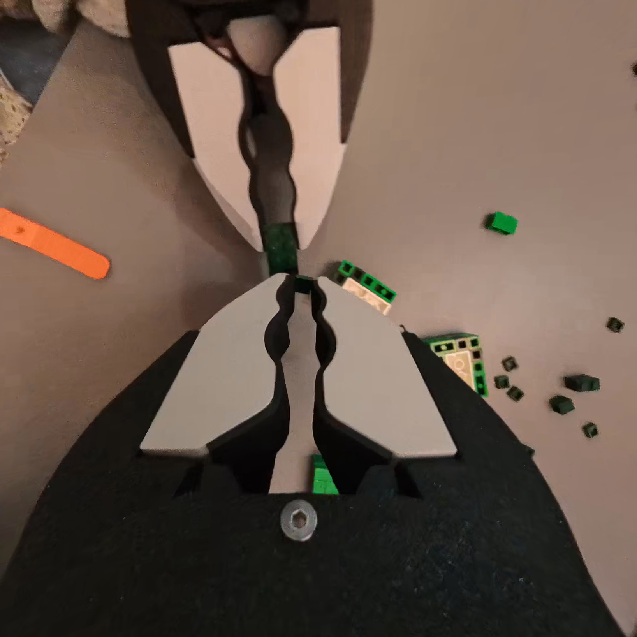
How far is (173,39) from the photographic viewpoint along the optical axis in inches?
4.47

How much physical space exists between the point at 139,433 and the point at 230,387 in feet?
0.068

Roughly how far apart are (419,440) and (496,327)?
18.9 centimetres

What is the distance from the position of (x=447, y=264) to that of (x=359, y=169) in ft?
0.288

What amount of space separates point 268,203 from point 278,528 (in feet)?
0.626

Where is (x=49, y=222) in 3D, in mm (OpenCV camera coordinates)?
(-174, -63, 190)

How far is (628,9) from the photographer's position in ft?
0.710

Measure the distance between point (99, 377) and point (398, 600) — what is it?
0.725 ft

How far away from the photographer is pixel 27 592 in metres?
0.045

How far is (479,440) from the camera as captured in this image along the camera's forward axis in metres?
0.069

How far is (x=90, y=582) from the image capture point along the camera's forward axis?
43 mm

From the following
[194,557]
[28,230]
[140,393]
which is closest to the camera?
[194,557]

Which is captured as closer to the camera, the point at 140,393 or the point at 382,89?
the point at 140,393

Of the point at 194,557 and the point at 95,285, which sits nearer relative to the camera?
the point at 194,557

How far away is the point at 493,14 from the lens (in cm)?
20.8

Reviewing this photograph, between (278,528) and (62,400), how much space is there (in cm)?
22.2

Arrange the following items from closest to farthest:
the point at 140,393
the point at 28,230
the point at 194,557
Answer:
the point at 194,557 < the point at 140,393 < the point at 28,230

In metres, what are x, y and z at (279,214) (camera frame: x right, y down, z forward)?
(-0.027, -0.070, 0.205)

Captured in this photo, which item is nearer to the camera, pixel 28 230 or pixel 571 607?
pixel 571 607

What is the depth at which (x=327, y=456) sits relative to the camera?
78mm

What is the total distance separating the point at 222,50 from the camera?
134 millimetres

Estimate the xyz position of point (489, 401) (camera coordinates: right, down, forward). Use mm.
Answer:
(119, 57, 231)

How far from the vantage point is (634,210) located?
229 millimetres
